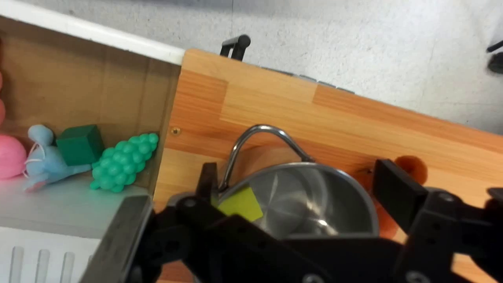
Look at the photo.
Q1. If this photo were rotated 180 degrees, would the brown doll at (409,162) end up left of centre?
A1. Yes

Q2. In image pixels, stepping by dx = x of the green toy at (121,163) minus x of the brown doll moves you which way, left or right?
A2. Left

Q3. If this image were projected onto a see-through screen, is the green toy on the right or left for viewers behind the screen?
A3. Right

